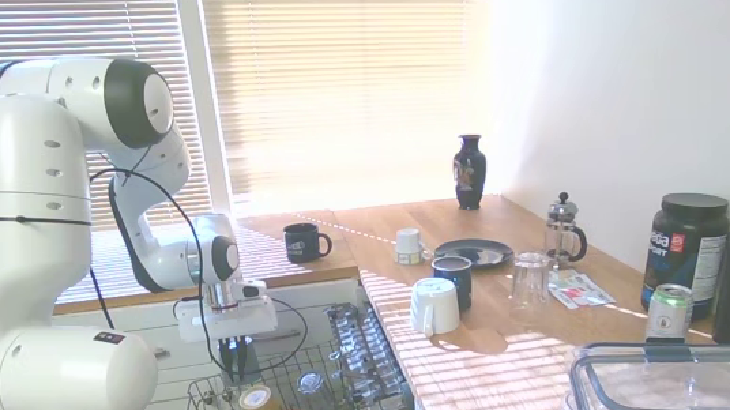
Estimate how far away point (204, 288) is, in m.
1.063
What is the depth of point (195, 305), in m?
1.087
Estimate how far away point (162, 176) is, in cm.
77.8
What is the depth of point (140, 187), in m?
0.793
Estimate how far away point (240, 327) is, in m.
1.108
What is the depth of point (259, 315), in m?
1.108
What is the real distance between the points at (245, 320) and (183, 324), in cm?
12.6
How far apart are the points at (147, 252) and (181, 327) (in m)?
0.213
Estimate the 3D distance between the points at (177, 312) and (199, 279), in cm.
15.3
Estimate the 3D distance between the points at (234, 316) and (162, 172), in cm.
40.1
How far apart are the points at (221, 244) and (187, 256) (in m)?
0.063
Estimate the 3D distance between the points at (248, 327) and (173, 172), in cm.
41.6
